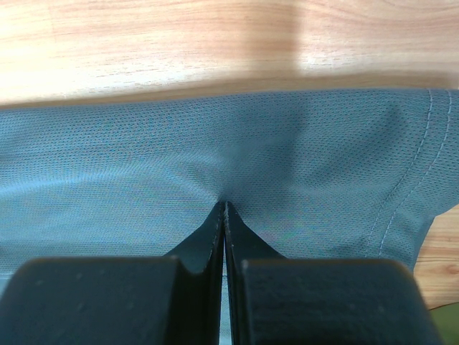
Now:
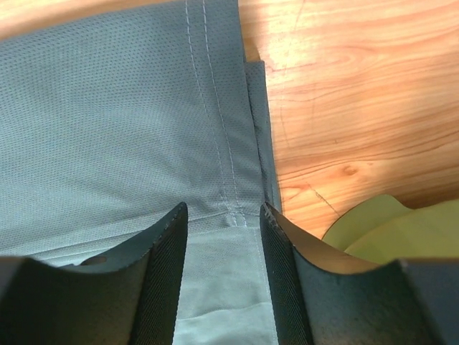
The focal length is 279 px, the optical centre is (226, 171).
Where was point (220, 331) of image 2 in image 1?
out of view
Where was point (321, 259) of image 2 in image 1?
on the gripper
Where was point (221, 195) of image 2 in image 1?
hidden
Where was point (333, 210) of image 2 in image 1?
hidden
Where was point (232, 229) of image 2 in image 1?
hidden
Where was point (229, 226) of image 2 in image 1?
hidden
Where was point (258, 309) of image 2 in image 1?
out of view
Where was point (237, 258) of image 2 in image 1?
hidden
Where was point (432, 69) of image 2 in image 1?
out of view
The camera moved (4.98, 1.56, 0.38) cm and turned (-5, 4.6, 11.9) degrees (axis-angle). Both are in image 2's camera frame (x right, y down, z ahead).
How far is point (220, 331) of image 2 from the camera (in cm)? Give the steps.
Same point in image 1: out of view, so can't triangulate
Depth ≈ 27.6 cm
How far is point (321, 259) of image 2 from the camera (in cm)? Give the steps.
Same point in image 1: it moves with the camera, so can't triangulate
Depth ≈ 7.5 cm
